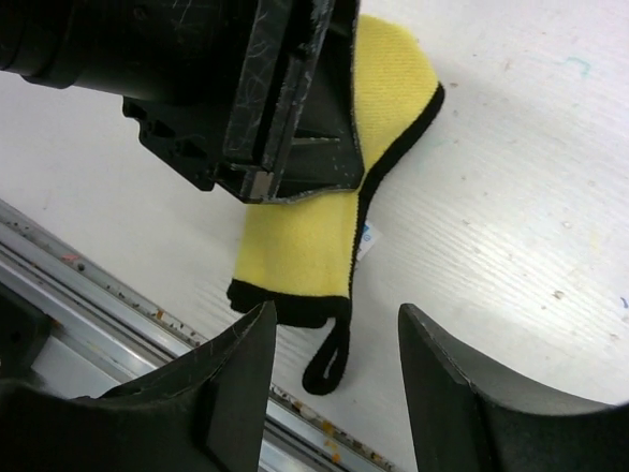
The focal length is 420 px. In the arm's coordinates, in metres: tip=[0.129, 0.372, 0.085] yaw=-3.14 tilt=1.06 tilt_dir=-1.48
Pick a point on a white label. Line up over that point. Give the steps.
White label: at (370, 235)
Spot straight below the gripper: (358, 323)
Error right in the picture ~ 0.007 m
Error up in the picture ~ 0.045 m
Picture right, in the arm's axes = (cos(yaw), sin(yaw)) = (cos(-3.14), sin(-3.14)) = (-1.000, -0.002)
Picture up, in the arm's axes = (-sin(yaw), cos(yaw)) = (0.002, -1.000)
Move = error right * picture right + error up * picture up = 0.007 * (-1.000, -0.002) + 0.045 * (0.002, -1.000) = (-0.007, -0.045) m
New position = tip + move = (0.129, 0.372) + (-0.007, -0.045) = (0.122, 0.327) m
Length of the move = sqrt((-0.007)**2 + (-0.045)**2) = 0.046 m
Lined up before moving (within 0.02 m)? 0.046 >= 0.02, so no
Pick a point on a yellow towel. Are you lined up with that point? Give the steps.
Yellow towel: at (300, 247)
Spot straight below the gripper: (358, 323)
Error right in the picture ~ -0.023 m
Error up in the picture ~ 0.033 m
Picture right, in the arm's axes = (cos(yaw), sin(yaw)) = (cos(-3.14), sin(-3.14)) = (-1.000, -0.002)
Picture up, in the arm's axes = (-sin(yaw), cos(yaw)) = (0.002, -1.000)
Move = error right * picture right + error up * picture up = -0.023 * (-1.000, -0.002) + 0.033 * (0.002, -1.000) = (0.023, -0.033) m
New position = tip + move = (0.129, 0.372) + (0.023, -0.033) = (0.152, 0.339) m
Length of the move = sqrt(0.023**2 + (-0.033)**2) = 0.040 m
Lined up (within 0.02 m)? 0.040 >= 0.02, so no
